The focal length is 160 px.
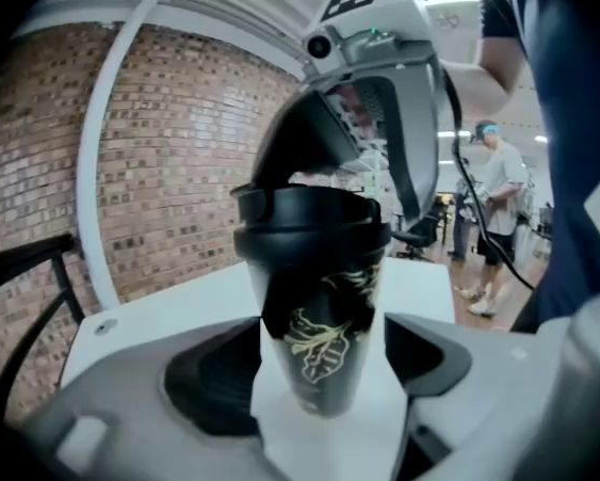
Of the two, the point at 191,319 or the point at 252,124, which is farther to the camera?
the point at 252,124

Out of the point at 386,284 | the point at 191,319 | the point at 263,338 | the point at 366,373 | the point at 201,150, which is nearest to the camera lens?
the point at 366,373

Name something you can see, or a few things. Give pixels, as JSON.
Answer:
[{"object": "person", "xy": [497, 213]}, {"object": "black travel cup", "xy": [321, 320]}]

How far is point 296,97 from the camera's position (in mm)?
95

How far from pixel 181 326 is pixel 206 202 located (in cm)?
90.3

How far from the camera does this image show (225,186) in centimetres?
102.6

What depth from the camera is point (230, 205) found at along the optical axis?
42.26 inches

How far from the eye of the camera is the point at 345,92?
90 mm

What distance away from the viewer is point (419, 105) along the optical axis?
4.5 cm

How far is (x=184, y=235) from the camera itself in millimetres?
879

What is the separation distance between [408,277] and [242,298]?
1.302 feet

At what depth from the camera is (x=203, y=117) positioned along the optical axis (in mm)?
816

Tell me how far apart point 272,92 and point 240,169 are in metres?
0.81

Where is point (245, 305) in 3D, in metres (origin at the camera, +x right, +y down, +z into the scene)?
(-0.111, 0.131, 0.307)

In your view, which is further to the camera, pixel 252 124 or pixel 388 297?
pixel 252 124

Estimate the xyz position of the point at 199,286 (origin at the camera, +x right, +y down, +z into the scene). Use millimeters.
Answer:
(-266, 121, 385)

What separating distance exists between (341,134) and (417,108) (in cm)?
8.3

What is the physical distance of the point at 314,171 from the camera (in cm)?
13.9
